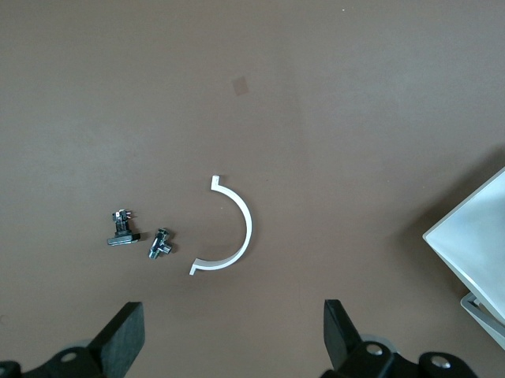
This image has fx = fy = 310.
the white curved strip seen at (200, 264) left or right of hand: left
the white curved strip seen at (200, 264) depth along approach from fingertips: 41 centimetres
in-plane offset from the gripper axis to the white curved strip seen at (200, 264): 9 centimetres to the left; 11 centimetres down
